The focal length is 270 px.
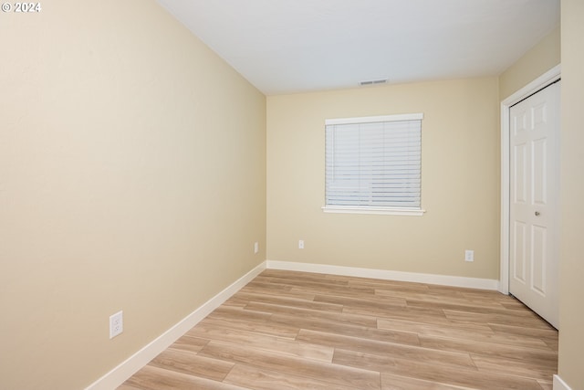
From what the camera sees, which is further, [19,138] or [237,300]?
[237,300]

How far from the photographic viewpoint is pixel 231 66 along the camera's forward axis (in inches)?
112

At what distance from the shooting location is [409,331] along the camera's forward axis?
7.18 feet

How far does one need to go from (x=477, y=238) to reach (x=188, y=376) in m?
3.25

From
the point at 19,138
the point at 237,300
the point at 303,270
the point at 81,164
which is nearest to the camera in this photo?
the point at 19,138

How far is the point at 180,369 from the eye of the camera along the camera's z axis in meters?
1.73

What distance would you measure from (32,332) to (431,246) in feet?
11.6

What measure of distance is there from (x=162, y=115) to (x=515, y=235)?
3.55 m

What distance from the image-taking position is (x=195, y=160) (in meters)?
2.29

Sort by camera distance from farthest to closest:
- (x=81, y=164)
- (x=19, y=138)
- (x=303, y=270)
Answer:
(x=303, y=270) > (x=81, y=164) > (x=19, y=138)

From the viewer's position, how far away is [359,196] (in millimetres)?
3545

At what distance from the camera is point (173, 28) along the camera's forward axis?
6.63ft

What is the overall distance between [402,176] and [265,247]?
210cm

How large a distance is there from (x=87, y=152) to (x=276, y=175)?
2.55 meters

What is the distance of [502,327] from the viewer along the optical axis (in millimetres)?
2242

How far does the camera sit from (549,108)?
2.28 meters

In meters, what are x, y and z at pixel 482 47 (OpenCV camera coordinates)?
(1.73, -1.35, 2.42)

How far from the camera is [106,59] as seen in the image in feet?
4.96

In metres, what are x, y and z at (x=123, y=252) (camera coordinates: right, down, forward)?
(-1.03, 0.35, 1.63)

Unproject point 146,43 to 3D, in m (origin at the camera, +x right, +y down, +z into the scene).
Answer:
(-0.97, -1.01, 1.78)

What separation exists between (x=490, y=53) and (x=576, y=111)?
153 cm

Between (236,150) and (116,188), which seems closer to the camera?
(116,188)

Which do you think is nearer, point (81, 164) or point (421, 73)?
point (81, 164)
